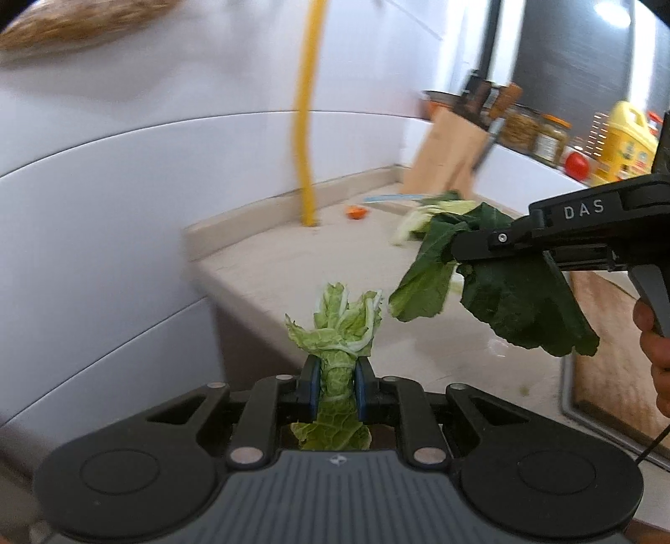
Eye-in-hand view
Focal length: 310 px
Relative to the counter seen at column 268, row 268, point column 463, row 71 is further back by 28.6 centimetres.
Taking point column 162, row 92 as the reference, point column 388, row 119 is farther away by 36.6 centimetres.
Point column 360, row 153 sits 56.4 centimetres from the camera.
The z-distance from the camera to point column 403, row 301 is 21.5 centimetres.
